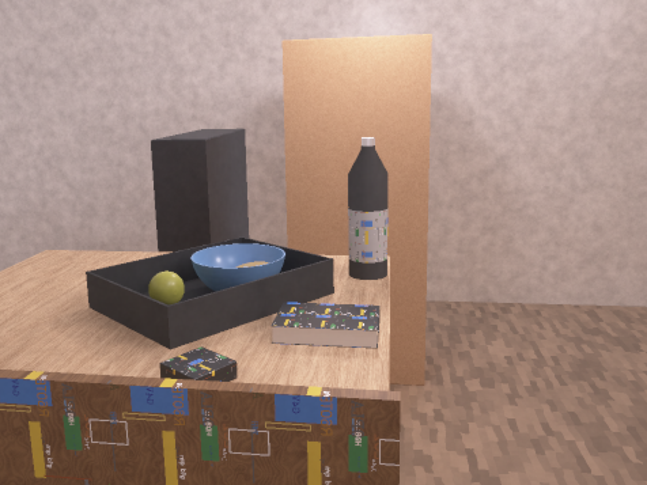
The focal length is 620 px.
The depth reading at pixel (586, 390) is 2583 mm.
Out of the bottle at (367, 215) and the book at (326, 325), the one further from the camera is the bottle.
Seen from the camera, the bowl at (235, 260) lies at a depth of 1385 mm.
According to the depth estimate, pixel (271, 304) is 1173 mm from the camera.
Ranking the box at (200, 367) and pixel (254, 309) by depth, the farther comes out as pixel (254, 309).
